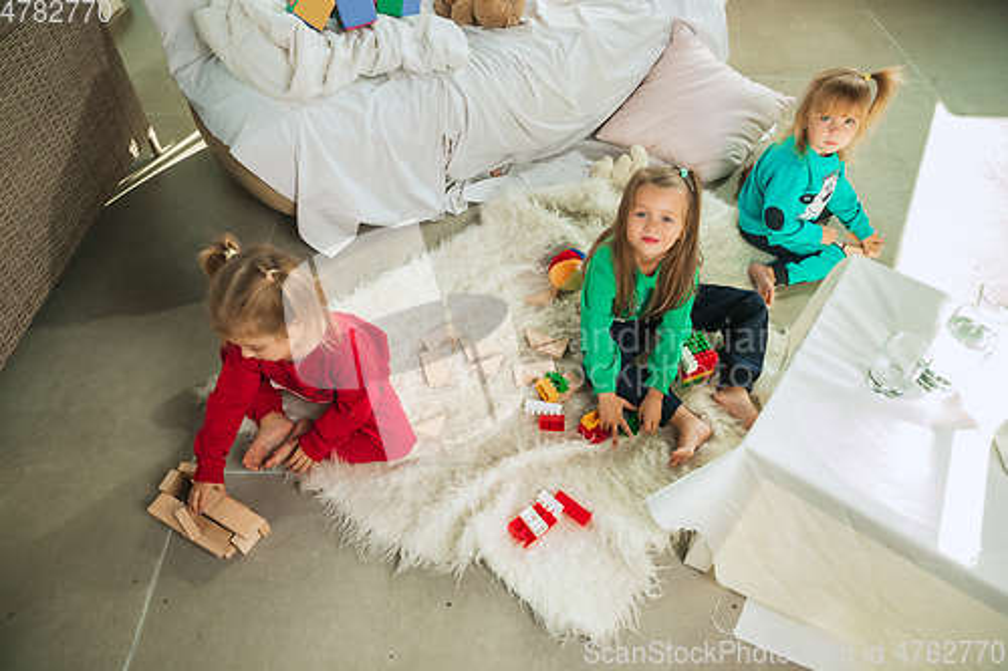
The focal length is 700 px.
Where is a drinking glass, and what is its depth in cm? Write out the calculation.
Position in the image: (898, 363)
Opposite edges: (875, 391), (918, 337)
Size in the image = √((918 - 875)² + (391 - 337)²) = 69 px
True size ≈ 10.9 cm
Distance = focal length × true size / size in the image = 700 × 10.9 / 69 = 110.6 cm
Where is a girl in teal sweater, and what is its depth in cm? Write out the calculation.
Position in the image: (662, 313)
Opposite edges: (644, 170), (682, 462)
Size in the image = √((682 - 644)² + (462 - 170)²) = 294 px
True size ≈ 65.1 cm
Distance = focal length × true size / size in the image = 700 × 65.1 / 294 = 155.0 cm
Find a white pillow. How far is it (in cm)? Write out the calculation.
Position in the image: (696, 111)
Opposite edges: (619, 109), (785, 111)
Size in the image = √((785 - 619)² + (111 - 109)²) = 166 px
True size ≈ 51.8 cm
Distance = focal length × true size / size in the image = 700 × 51.8 / 166 = 218.4 cm
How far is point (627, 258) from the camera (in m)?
1.469
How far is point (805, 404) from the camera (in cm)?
108.1
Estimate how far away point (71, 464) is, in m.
1.603
